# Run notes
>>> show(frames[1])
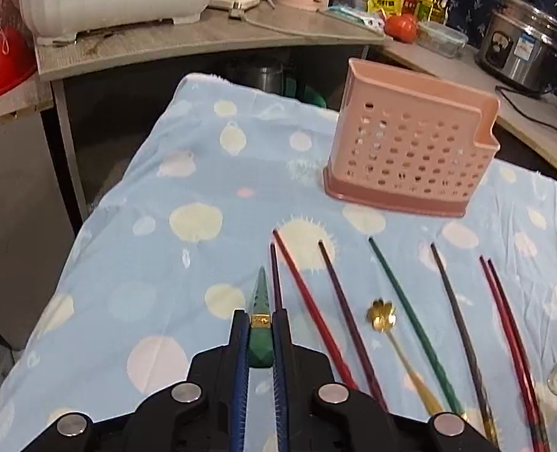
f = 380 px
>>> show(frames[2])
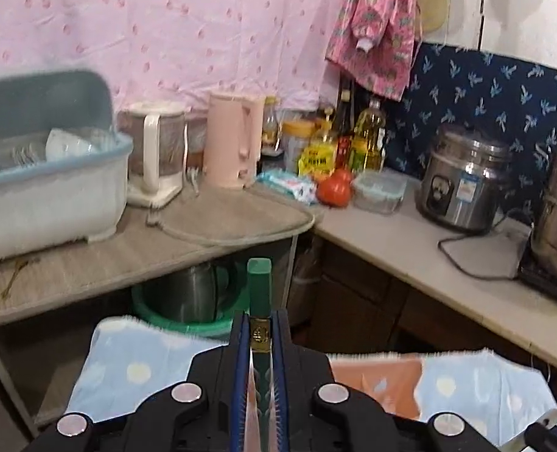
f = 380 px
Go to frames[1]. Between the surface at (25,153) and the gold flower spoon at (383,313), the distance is 633 millimeters.
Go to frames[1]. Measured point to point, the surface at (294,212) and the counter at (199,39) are 414 millimeters apart.
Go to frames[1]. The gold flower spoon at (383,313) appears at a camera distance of 305 millimeters.
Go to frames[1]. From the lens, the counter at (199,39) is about 600 millimeters away.
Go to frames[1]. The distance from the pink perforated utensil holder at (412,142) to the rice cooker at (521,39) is 798 millimeters.
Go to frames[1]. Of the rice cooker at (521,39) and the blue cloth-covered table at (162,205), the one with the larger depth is the rice cooker.
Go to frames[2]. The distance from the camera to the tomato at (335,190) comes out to 1005 millimeters.
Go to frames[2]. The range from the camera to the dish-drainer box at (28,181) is 492 millimeters.
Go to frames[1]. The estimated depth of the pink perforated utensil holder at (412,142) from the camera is 364 millimeters.
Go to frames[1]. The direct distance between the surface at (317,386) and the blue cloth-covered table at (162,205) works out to 311 millimeters.
